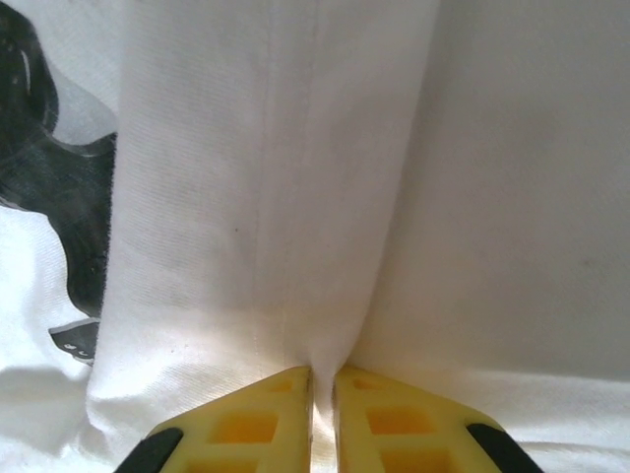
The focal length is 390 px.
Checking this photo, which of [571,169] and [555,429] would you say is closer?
[571,169]

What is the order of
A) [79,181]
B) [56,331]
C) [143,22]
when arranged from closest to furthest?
1. [143,22]
2. [79,181]
3. [56,331]

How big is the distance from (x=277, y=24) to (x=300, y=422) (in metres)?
0.07

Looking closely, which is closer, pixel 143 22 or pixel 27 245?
pixel 143 22

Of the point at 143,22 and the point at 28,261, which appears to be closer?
the point at 143,22

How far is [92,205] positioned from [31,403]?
3.93 inches

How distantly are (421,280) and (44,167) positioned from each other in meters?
0.09

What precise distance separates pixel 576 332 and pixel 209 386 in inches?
3.52

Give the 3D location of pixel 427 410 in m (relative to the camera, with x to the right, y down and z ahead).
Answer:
(0.020, 0.031, 0.069)

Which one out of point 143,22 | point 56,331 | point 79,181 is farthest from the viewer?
point 56,331

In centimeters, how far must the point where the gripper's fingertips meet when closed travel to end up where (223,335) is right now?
2.7

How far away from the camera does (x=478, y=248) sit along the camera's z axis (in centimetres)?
7.9

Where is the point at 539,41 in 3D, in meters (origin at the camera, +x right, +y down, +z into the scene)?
(0.036, -0.031, 0.061)

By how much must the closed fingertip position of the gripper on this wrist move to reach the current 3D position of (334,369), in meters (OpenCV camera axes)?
(0.003, -0.003, 0.001)

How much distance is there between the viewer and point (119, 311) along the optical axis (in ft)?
0.33

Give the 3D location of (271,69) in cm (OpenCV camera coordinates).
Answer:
(-0.8, -3.0, 6.9)

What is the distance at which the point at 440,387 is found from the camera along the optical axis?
0.09 meters

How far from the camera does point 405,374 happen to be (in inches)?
3.68

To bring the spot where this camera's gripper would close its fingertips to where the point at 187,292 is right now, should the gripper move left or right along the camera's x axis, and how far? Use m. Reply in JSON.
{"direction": "left", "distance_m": 0.032}

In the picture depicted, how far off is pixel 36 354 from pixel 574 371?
0.16 meters

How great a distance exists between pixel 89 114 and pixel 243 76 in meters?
0.04

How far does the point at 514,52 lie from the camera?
6.3cm

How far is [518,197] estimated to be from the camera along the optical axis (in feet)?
0.24

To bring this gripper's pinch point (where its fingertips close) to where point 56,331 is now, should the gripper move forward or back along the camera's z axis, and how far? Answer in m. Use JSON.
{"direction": "forward", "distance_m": 0.027}

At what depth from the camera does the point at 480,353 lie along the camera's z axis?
88mm

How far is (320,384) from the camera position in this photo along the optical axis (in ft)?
0.32

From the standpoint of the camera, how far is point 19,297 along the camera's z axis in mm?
116
